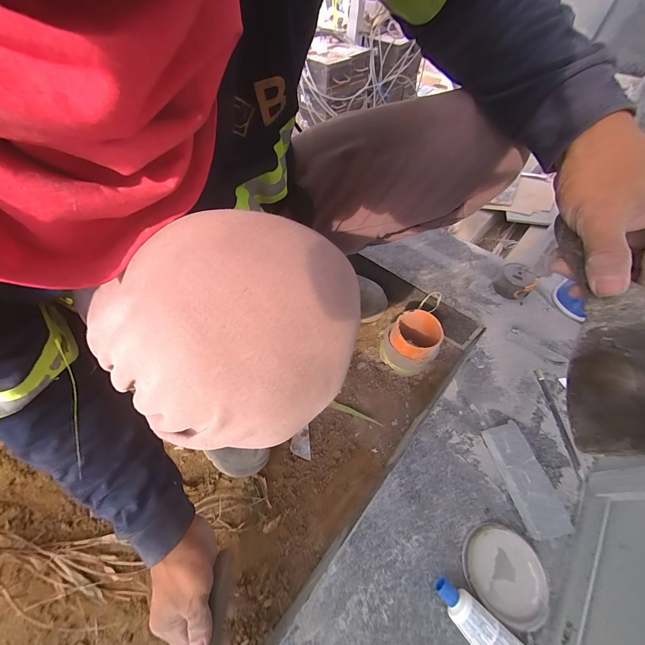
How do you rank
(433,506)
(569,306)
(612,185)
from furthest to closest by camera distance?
(569,306), (433,506), (612,185)

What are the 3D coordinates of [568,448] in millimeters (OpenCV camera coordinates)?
(360, 185, 414)

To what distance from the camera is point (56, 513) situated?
15.65 inches

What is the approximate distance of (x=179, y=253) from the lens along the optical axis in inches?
4.58

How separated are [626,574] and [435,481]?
189mm

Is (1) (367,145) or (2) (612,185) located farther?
(1) (367,145)

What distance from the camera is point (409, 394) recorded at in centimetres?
54.9

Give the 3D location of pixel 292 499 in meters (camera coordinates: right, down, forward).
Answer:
(-0.049, 0.283, 0.452)

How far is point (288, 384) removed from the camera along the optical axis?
11.9 cm

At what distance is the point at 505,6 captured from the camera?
232 millimetres

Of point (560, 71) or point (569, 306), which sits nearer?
point (560, 71)

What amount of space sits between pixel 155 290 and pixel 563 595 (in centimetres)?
50.4

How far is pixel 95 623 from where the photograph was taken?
37.7cm

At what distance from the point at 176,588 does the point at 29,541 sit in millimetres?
270

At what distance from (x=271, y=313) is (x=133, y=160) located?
95 millimetres

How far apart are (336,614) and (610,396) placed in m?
0.342

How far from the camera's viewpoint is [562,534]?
1.139 feet

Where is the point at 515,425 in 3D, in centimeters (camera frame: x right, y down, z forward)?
(28.3, 15.1, 41.5)

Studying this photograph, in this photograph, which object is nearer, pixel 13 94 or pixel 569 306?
pixel 13 94

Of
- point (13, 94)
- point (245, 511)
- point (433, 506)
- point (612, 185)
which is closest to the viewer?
point (13, 94)

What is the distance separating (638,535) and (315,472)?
1.283 ft

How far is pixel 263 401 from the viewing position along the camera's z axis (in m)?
0.116

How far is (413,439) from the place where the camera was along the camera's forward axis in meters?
0.416
